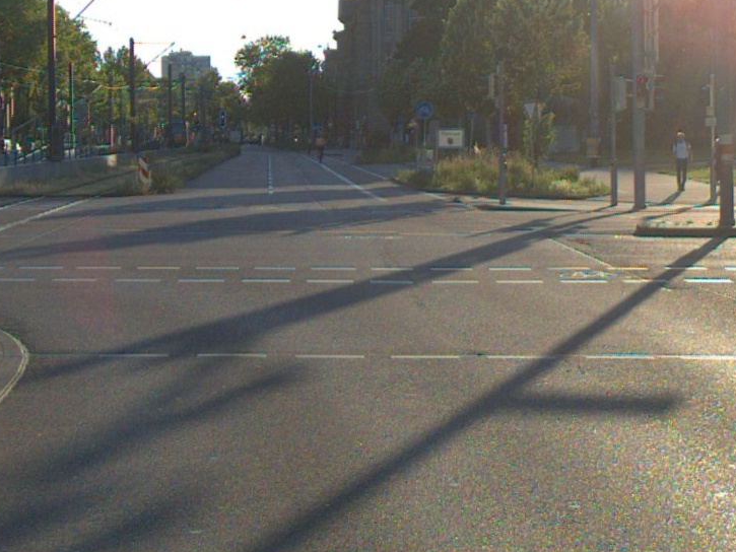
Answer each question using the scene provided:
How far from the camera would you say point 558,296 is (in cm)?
1630

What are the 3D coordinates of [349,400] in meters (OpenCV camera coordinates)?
(-0.11, 0.71, 10.00)

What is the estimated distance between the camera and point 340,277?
1845 cm

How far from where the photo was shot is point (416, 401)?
9.82 metres

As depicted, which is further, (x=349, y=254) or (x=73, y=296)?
(x=349, y=254)

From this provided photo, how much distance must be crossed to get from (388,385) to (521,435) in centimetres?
182

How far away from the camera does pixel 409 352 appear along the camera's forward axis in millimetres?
12005

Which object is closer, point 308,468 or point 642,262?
point 308,468

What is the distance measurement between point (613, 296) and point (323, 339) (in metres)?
4.39

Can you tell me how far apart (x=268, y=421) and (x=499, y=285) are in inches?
341

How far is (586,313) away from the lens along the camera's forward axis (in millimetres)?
14893

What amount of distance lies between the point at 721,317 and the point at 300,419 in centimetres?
649

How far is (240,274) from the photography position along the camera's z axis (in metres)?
18.8

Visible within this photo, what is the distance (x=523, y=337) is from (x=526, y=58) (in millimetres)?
42991

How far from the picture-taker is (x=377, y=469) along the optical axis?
306 inches

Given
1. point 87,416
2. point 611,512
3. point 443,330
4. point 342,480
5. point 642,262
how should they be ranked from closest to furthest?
point 611,512 → point 342,480 → point 87,416 → point 443,330 → point 642,262

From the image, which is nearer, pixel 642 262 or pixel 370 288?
pixel 370 288

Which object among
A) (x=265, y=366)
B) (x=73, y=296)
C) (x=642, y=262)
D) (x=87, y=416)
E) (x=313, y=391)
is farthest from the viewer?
(x=642, y=262)

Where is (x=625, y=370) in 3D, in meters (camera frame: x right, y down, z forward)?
(1.75, 0.61, 11.27)

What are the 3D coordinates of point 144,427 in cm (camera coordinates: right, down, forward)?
(-119, 77, 884)

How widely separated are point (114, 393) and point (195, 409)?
0.79 m

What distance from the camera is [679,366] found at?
11.4 meters

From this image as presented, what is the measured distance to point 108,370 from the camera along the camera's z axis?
36.8 ft
